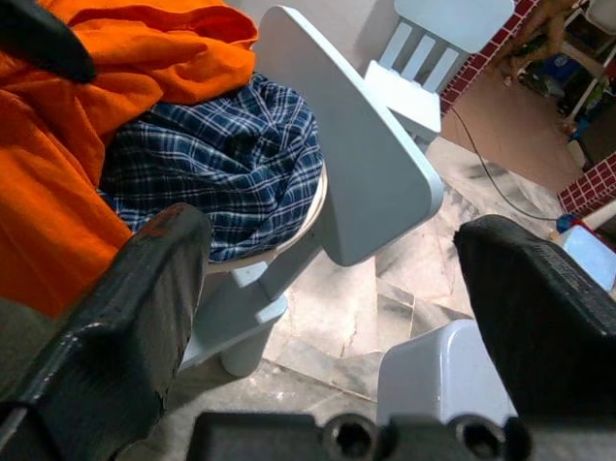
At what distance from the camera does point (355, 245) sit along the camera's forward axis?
18.87 inches

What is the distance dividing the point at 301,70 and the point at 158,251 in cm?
46.4

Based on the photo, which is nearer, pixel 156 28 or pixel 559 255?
pixel 559 255

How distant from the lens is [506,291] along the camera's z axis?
80 millimetres

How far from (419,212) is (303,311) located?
0.649 meters

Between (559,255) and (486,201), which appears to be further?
(486,201)

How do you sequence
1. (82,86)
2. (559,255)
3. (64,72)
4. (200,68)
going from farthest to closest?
(200,68), (82,86), (64,72), (559,255)

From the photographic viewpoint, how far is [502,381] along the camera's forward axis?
83 millimetres

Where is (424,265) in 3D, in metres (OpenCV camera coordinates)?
(0.377, 0.116, 1.286)

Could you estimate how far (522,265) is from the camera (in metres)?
0.075

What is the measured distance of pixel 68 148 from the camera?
0.265 meters

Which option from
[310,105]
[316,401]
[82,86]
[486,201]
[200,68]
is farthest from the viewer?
[486,201]

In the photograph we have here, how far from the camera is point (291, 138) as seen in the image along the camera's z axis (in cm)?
34.4

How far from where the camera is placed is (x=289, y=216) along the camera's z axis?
338 mm

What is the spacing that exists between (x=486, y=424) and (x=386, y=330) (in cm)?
107.4

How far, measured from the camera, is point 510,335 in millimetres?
79

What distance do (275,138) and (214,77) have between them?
0.225 ft

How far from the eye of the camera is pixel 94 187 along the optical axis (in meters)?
0.280

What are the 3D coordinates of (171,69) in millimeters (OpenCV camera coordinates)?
(-103, -121, 295)

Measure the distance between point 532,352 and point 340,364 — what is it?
0.943m

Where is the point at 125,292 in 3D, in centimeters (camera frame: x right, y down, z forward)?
(-2.9, 1.0, 6.2)

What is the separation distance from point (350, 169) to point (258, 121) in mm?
161

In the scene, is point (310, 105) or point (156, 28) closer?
point (156, 28)
